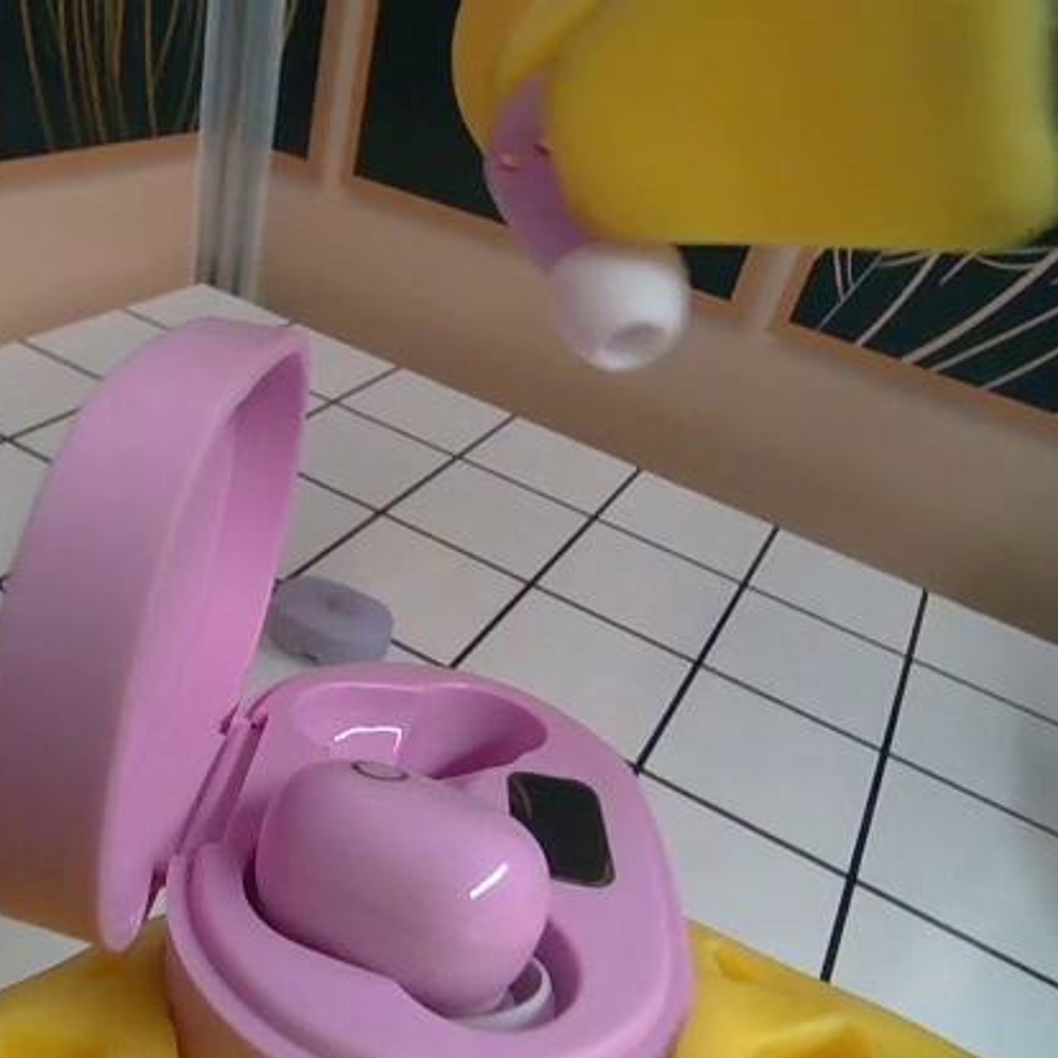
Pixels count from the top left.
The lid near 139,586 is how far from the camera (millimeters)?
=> 54 mm.
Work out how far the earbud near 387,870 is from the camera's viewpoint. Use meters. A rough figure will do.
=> 0.07 m.
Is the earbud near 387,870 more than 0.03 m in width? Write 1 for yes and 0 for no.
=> 0
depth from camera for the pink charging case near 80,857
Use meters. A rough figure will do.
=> 0.06 m.
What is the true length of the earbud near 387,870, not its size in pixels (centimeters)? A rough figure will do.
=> 2 cm.
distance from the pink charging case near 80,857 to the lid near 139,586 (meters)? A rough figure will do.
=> 0.02 m.
